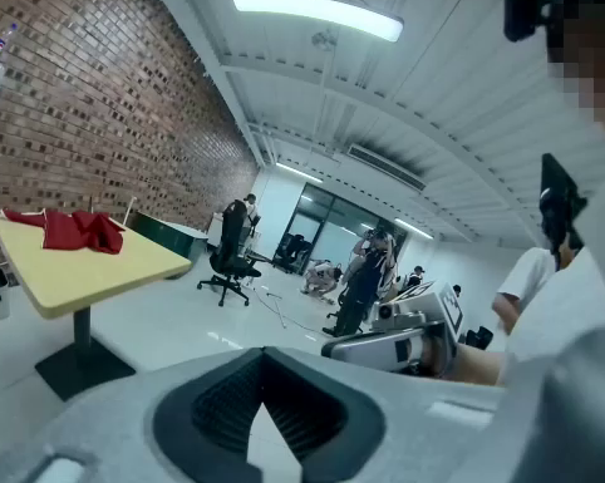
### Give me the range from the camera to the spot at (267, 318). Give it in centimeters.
213.8

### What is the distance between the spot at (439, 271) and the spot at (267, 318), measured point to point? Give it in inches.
173.7

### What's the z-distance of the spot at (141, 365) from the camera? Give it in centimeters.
71.1

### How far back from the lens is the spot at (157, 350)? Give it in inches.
35.1

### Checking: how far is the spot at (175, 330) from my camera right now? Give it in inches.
46.0

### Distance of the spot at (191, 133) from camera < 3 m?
yes

